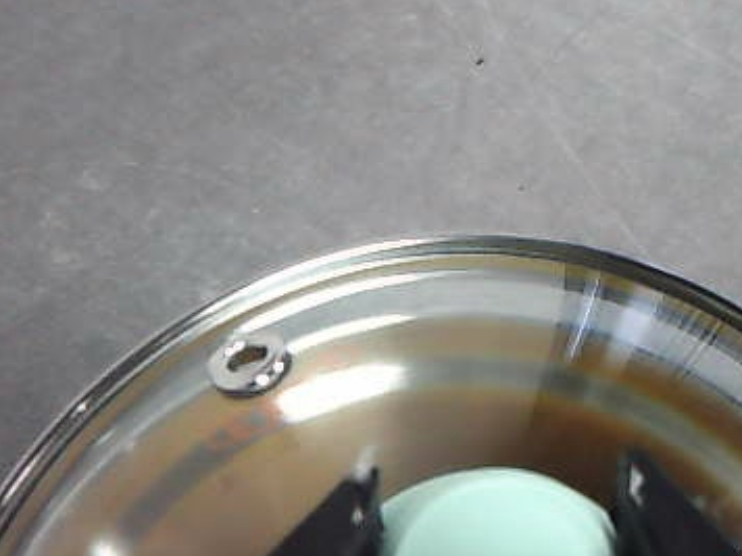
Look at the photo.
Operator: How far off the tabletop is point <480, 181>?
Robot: ~0.0 centimeters.
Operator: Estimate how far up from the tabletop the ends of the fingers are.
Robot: ~18.8 centimeters.
